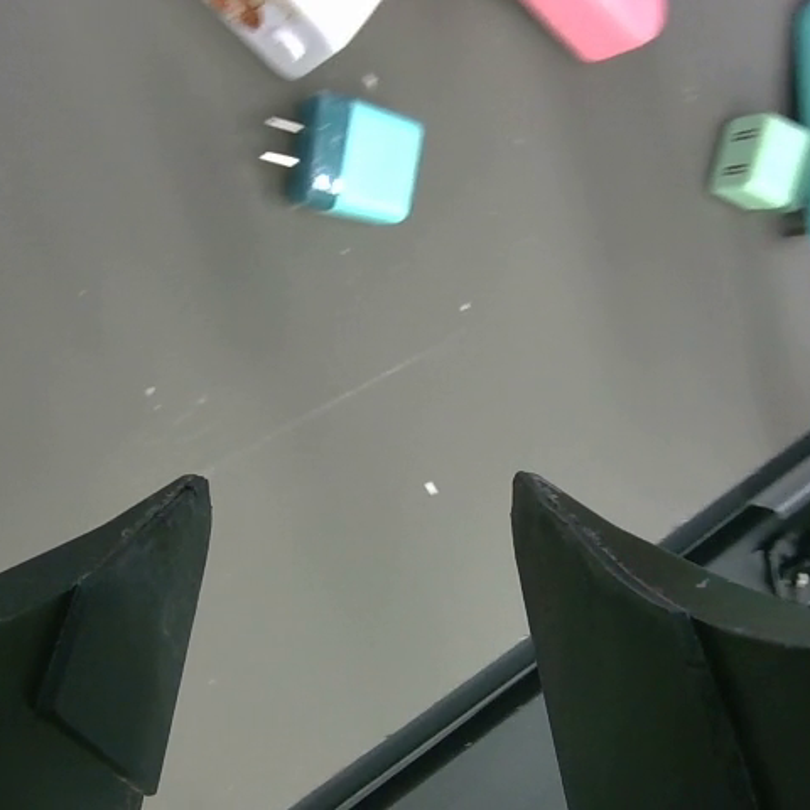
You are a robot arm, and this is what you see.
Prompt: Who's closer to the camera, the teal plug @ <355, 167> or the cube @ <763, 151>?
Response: teal plug

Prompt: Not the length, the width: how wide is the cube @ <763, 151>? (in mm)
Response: 49

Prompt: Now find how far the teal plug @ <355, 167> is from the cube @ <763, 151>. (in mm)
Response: 229

